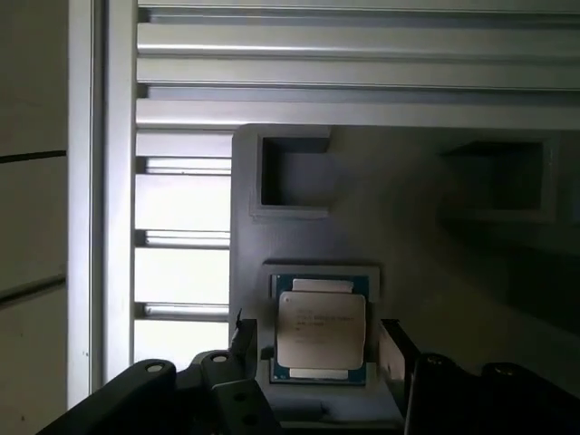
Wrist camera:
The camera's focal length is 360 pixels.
Which is nearer to us in this shot, the spot at (400, 256) or the spot at (526, 166)? spot at (526, 166)
Say the depth of the spot at (505, 185). In centimeters, please. Number only. 17.2
Point to the cpu. It may not be in the frame, in which case answer "NOT_FOUND". (321, 330)
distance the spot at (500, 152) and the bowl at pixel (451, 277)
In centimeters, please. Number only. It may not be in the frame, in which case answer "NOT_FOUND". NOT_FOUND
